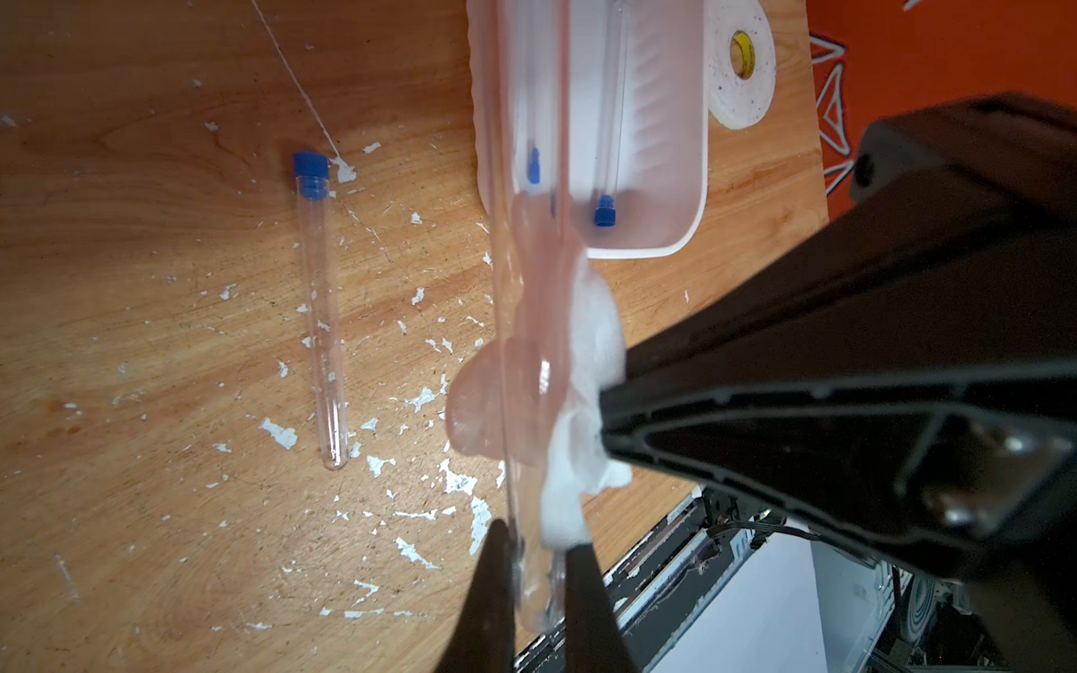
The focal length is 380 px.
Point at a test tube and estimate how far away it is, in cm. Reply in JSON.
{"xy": [312, 164], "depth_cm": 19.3}
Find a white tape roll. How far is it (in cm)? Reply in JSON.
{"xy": [738, 96], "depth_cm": 37.3}
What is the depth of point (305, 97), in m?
0.201
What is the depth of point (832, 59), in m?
0.504
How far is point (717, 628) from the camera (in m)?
0.429
